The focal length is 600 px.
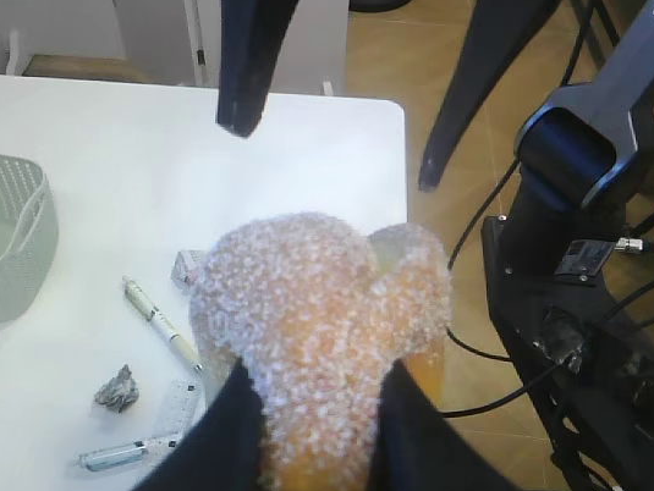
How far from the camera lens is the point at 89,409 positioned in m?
0.517

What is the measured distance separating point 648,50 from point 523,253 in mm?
206

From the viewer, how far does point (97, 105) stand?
77.7cm

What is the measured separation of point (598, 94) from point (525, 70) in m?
1.798

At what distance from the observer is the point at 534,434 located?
1226 millimetres

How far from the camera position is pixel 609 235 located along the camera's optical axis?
0.539 meters

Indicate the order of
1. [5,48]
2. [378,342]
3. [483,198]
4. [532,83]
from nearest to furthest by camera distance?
1. [378,342]
2. [483,198]
3. [5,48]
4. [532,83]

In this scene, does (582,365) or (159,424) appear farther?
(582,365)

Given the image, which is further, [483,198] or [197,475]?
[483,198]

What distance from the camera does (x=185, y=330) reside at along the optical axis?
0.570 m

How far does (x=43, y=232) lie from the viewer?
1.866ft

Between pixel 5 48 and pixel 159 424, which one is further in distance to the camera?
pixel 5 48

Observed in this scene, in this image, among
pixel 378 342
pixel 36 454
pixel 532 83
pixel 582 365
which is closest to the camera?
pixel 378 342

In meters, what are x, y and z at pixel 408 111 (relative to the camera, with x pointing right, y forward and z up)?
(0.264, 1.949, 0.432)

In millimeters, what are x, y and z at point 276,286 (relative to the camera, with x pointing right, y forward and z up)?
(-9, 106, -7)

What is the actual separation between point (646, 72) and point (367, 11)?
2026 millimetres

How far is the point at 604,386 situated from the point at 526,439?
2.378ft

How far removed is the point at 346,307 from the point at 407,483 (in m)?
0.033

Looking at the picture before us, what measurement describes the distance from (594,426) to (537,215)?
193mm

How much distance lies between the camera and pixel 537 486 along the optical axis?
1.158 m

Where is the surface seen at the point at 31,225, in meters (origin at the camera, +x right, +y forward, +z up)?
(-0.280, 0.564, 0.019)

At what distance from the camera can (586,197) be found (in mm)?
486

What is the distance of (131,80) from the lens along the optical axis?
189.1 centimetres
